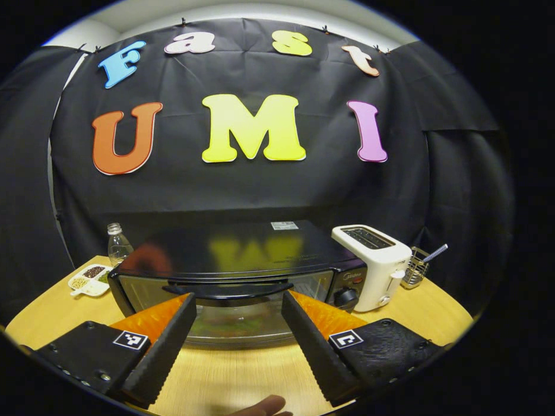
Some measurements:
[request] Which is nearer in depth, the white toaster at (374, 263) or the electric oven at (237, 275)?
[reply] That's the electric oven.
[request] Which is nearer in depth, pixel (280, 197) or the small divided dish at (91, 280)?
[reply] That's the small divided dish at (91, 280).
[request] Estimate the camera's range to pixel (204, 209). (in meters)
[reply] Its depth is about 0.545 m.
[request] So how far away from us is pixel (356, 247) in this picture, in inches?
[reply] 12.7 in.
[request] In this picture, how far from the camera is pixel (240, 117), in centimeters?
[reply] It's about 54.4 cm away.
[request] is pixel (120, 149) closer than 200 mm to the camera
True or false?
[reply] false
